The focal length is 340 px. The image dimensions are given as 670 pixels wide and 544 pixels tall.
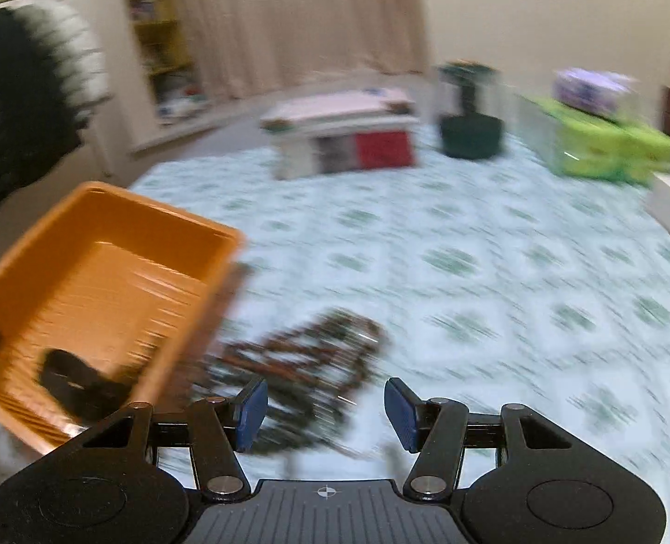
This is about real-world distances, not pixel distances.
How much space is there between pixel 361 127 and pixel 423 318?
342 mm

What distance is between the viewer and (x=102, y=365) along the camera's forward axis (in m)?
0.252

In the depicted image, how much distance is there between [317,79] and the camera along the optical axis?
1897mm

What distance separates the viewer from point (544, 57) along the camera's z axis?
3.257 feet

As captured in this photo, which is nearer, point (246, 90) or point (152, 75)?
point (152, 75)

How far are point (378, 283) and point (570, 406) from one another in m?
0.195

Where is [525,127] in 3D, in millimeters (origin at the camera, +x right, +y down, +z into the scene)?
(369, -288, 559)

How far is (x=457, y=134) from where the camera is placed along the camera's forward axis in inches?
20.21

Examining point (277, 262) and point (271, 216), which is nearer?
point (277, 262)

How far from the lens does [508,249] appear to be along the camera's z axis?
0.321m

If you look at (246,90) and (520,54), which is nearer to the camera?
(520,54)

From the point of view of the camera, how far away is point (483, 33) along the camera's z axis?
100.8 cm

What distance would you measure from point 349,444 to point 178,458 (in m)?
0.120

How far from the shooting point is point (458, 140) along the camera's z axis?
0.516 m

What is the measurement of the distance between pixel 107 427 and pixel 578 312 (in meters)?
0.314

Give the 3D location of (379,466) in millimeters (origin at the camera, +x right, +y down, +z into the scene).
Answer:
(27, 114, 180)

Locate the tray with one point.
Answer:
(151,204)

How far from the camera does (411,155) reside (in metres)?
0.523
